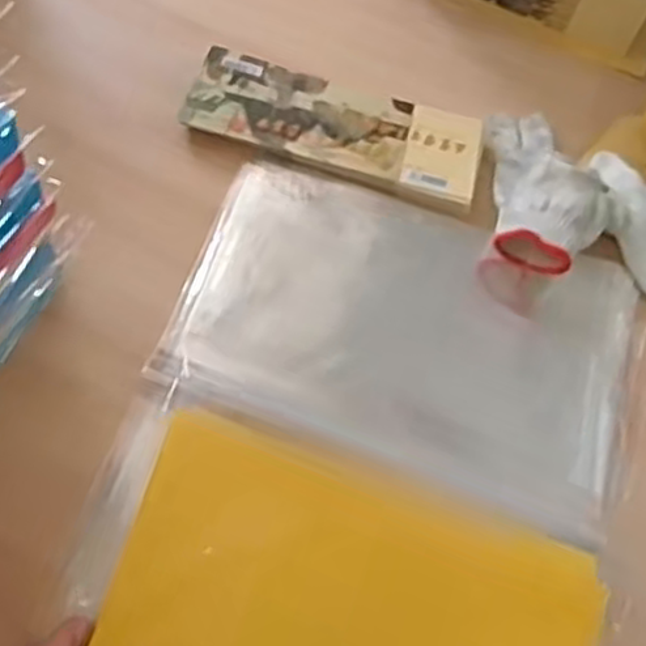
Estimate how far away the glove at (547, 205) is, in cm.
77.7
